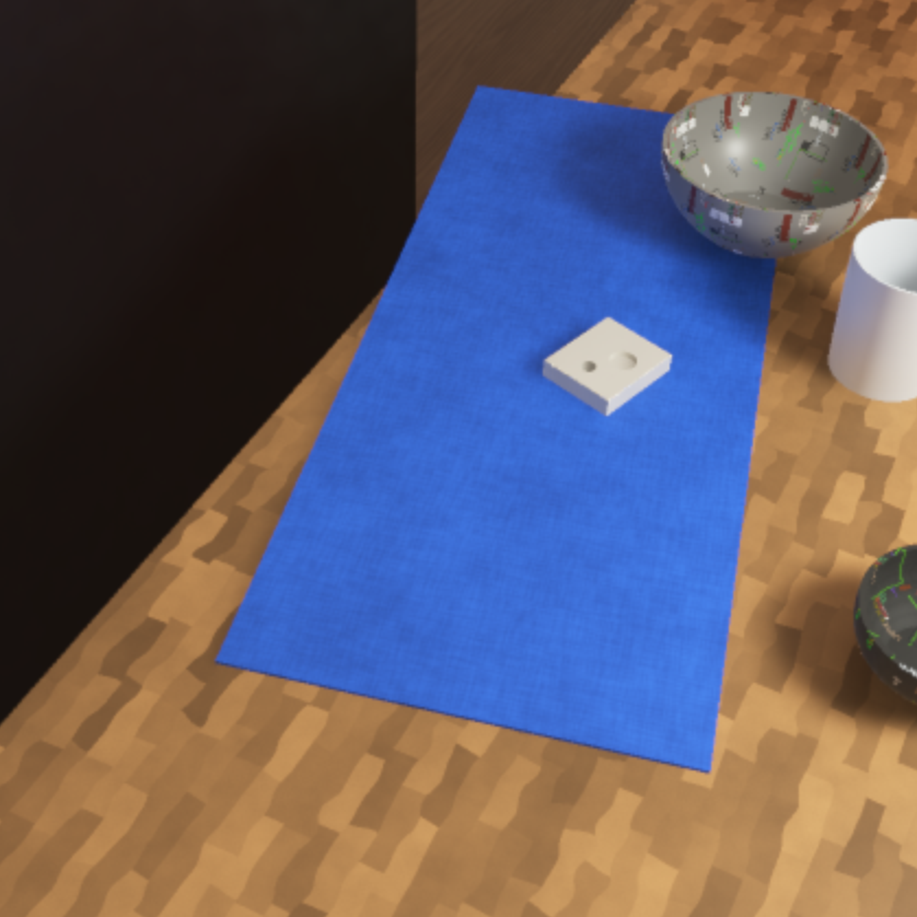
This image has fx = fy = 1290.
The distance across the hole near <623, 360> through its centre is 1.9 centimetres.
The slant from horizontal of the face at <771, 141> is 60°.
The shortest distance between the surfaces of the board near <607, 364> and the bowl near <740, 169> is 10.3 centimetres.
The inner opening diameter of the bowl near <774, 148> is 15.3 centimetres.
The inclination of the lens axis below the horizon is 45°.
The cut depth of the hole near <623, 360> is 0.5 centimetres.
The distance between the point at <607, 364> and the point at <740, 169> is 25.6 centimetres.
